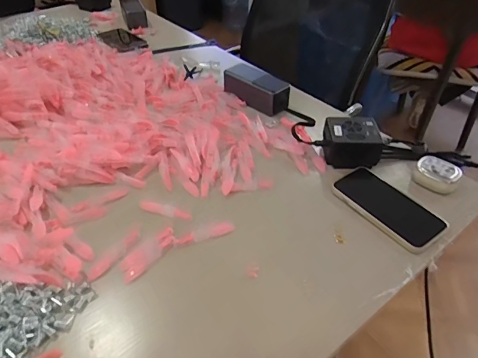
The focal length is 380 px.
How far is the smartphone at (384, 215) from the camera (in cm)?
52.1
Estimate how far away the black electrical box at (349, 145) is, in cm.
59.4
